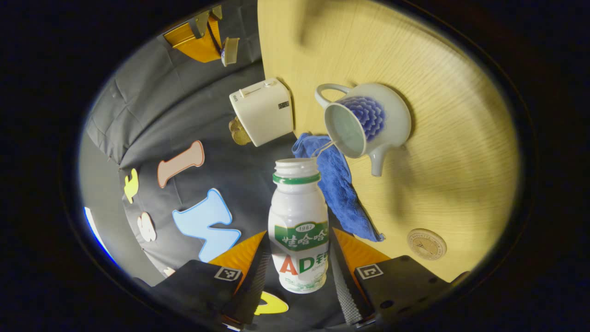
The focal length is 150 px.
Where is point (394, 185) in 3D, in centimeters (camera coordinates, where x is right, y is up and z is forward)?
(16.5, -3.4, 19.9)

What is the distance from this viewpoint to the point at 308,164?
0.106 metres

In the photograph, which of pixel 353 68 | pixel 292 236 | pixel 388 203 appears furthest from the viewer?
pixel 388 203

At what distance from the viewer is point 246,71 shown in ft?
1.439

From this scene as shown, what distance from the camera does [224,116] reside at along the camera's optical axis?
565 mm

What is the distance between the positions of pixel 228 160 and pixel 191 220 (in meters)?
0.349

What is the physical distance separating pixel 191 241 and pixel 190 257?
0.350ft

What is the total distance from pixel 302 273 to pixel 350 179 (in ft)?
0.907

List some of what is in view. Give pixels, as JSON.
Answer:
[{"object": "painted teapot", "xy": [366, 121]}]

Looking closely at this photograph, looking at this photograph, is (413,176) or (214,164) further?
(214,164)

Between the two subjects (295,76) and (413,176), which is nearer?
(413,176)

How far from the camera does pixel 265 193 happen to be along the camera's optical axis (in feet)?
1.712

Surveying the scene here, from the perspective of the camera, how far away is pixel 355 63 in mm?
138

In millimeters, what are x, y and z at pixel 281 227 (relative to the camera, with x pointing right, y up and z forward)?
(-10, -52, 103)

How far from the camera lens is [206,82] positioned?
0.377 m

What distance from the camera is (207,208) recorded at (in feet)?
1.609

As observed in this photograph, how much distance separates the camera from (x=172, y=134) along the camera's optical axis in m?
0.596
